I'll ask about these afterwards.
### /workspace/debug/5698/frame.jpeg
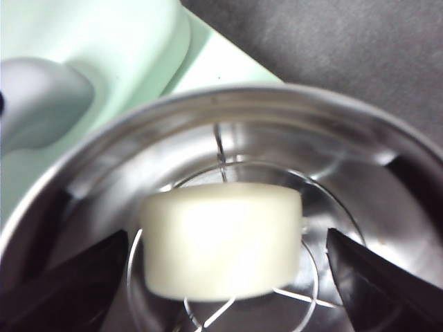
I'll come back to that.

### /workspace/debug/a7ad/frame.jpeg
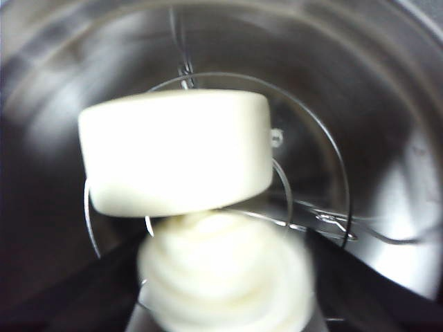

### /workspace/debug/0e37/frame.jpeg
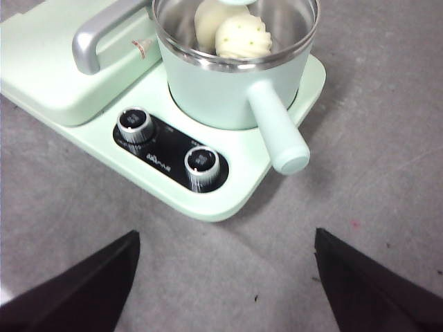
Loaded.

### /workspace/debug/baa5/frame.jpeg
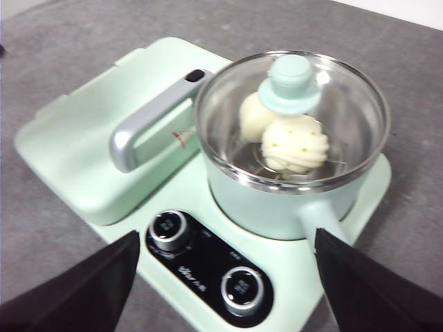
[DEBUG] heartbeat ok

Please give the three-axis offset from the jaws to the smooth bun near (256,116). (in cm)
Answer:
right 2.7 / up 0.8 / forward 18.6
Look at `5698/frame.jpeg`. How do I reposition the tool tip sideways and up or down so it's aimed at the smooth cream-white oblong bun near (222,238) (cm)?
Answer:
left 0.2 / up 1.6
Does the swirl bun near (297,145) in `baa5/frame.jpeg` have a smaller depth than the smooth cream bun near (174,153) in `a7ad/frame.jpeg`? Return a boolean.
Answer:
False
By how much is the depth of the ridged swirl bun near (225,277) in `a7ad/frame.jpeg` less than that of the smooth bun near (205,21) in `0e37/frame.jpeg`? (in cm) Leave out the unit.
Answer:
22.9
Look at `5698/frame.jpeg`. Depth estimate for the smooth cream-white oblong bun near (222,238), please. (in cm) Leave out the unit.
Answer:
9.7
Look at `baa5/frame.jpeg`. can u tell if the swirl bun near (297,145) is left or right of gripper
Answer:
right
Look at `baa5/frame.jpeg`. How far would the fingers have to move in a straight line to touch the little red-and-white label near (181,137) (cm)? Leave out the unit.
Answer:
21.9
